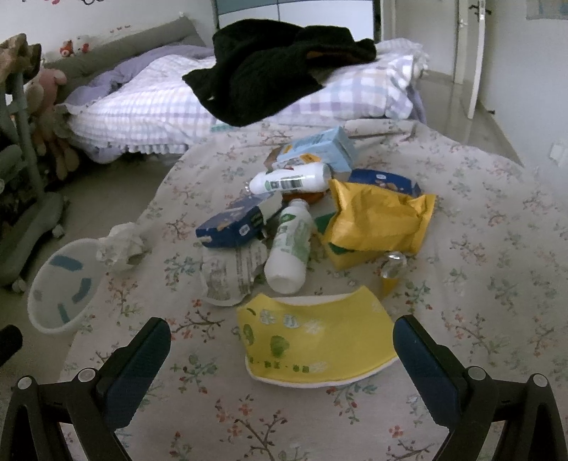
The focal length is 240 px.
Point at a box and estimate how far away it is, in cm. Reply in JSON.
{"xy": [255, 215], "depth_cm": 27.4}
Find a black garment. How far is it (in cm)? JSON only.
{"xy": [267, 60], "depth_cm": 39.4}
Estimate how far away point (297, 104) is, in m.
0.40
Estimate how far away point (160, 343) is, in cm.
8.4
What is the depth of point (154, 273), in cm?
29.0
